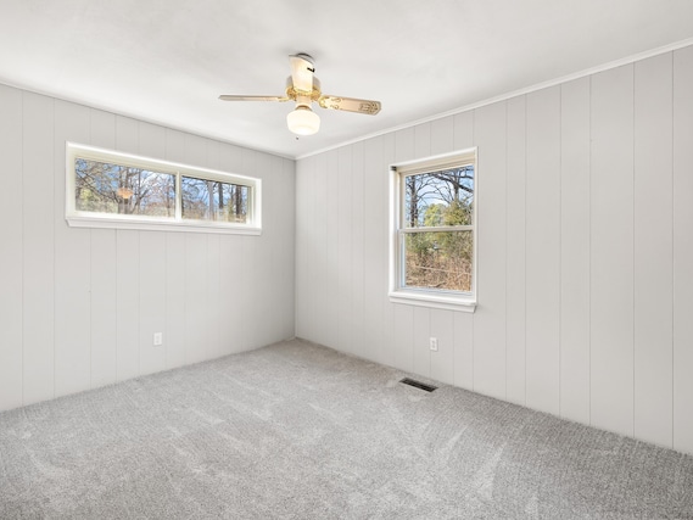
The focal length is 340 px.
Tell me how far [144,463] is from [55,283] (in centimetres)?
174

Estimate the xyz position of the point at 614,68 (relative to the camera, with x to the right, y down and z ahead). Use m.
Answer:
(1.76, -1.25, 2.16)

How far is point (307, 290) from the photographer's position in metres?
4.39

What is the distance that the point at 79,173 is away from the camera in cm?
299

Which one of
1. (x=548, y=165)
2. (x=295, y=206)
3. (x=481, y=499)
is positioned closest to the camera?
(x=481, y=499)

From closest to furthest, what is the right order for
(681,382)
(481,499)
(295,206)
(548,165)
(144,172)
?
(481,499) < (681,382) < (548,165) < (144,172) < (295,206)

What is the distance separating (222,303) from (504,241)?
300 cm

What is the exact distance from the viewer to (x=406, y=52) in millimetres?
2093

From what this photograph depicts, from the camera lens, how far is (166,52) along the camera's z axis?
2.13 meters

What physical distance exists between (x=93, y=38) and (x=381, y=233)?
2.60 meters

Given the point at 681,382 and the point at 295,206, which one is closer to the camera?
the point at 681,382

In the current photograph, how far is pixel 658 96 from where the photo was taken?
6.66 feet

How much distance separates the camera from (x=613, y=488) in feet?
5.59

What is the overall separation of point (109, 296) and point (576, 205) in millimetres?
3871

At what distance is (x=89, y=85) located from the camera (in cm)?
258

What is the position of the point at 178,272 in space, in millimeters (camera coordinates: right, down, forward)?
(-1717, 125, 3522)

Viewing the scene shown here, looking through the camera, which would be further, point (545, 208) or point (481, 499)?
point (545, 208)

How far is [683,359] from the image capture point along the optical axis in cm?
196

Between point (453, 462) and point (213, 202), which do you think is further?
point (213, 202)

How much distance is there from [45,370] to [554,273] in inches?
158

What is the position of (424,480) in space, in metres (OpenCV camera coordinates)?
(0.42, 1.19, 1.81)

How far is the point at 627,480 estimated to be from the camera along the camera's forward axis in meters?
1.76

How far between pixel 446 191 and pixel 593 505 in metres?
2.45
